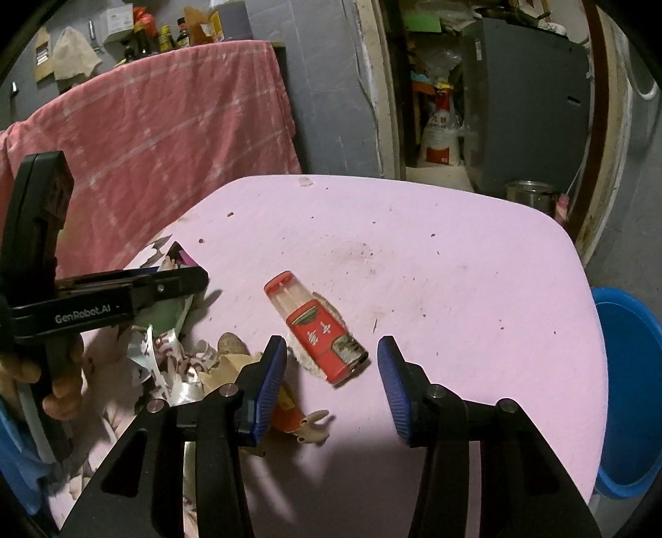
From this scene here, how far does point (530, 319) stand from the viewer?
11.4 centimetres

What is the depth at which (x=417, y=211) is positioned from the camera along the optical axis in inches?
8.13

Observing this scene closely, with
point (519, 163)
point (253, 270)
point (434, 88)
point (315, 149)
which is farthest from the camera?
point (434, 88)

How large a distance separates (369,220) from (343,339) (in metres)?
0.121

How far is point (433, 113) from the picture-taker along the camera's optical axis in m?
1.149

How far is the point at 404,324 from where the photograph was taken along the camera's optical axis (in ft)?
0.437

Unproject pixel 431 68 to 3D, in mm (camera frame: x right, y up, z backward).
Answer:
(655, 1312, -1103)

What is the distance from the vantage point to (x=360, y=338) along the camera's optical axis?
13.3 cm

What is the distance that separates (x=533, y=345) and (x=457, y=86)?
5.155 ft

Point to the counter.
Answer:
(455,265)

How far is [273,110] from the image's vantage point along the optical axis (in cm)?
47.6

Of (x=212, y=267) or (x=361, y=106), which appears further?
(x=361, y=106)

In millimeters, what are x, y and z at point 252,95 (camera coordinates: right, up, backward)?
(-154, 367, -405)

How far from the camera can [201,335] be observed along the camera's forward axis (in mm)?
150

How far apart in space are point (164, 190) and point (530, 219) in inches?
17.55

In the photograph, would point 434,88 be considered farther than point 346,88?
Yes

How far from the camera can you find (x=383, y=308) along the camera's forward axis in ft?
0.472

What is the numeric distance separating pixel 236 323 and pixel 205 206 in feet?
0.704
